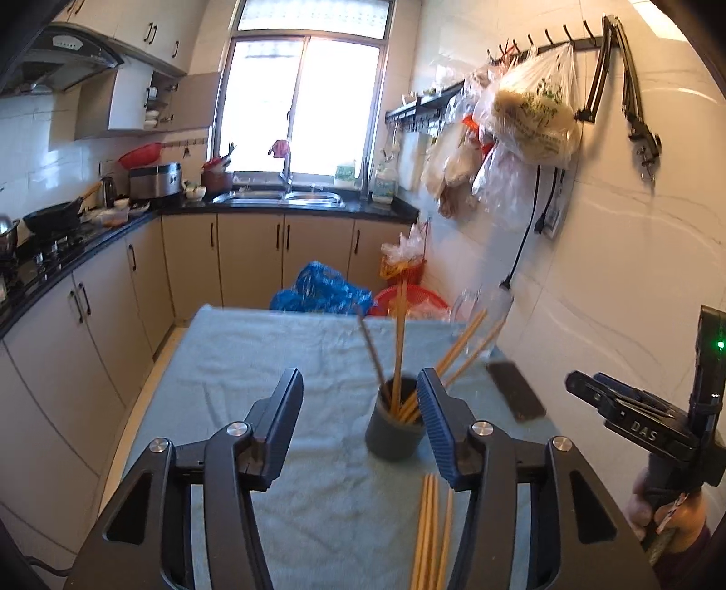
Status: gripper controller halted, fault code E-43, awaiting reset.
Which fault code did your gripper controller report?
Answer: E-43
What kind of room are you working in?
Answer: A kitchen
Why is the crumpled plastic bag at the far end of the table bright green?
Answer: It's blue, not green.
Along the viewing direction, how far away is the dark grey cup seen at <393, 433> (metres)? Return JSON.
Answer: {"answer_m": 0.302}
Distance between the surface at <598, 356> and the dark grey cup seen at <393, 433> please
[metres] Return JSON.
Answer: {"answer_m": 0.493}
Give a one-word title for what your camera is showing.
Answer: Chopsticks
